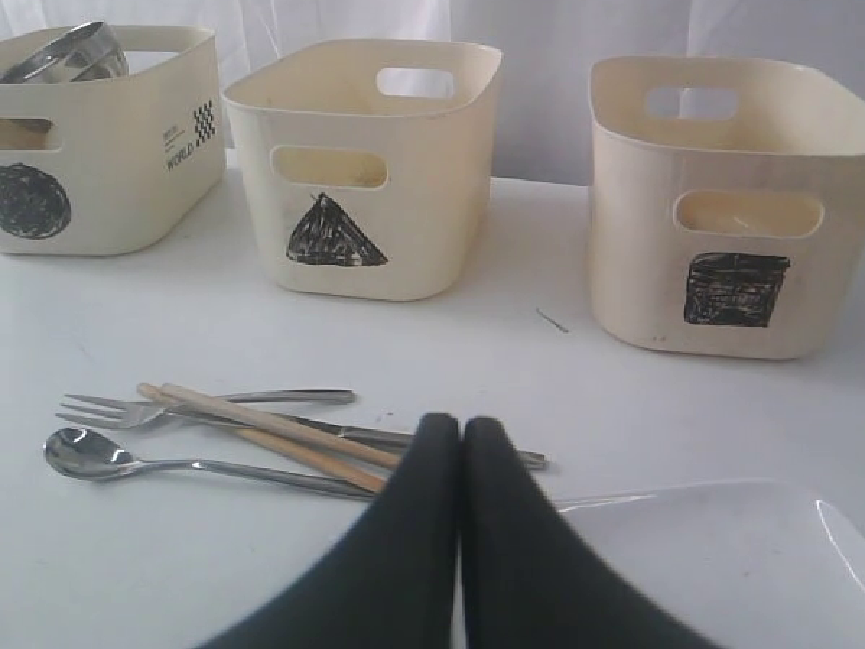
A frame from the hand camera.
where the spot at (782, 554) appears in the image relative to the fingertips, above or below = below
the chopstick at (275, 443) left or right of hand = left
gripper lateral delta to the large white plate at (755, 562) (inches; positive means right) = 5.3
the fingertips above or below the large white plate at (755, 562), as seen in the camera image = above
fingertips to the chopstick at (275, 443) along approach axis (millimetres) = 232
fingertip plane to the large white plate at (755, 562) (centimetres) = 15.3
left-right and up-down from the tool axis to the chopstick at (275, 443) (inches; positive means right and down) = -3.8, 6.0
